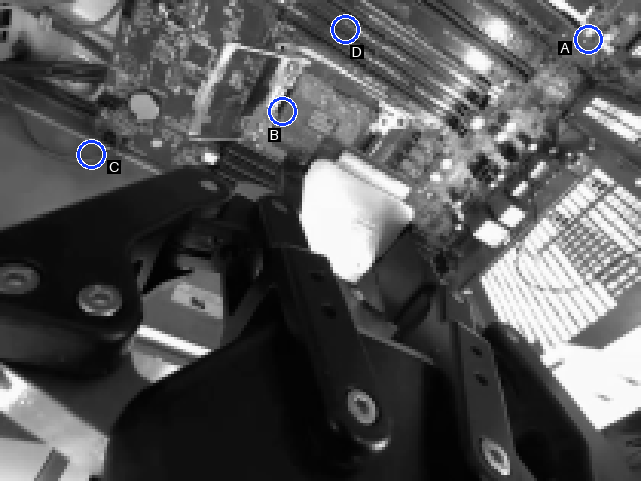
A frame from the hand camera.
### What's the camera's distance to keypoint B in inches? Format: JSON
{"result_in": 11}

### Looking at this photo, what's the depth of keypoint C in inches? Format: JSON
{"result_in": 11}

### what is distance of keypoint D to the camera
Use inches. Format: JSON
{"result_in": 10}

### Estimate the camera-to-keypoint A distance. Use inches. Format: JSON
{"result_in": 7}

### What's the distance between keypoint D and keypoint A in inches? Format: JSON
{"result_in": 5}

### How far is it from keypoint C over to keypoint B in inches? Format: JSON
{"result_in": 5}

